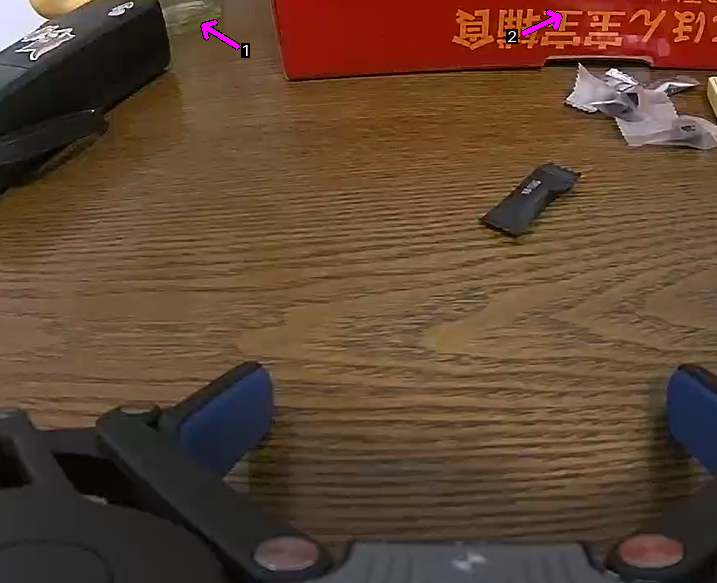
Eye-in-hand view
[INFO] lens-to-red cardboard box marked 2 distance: 26.8 cm
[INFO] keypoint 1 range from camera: 39.0 cm
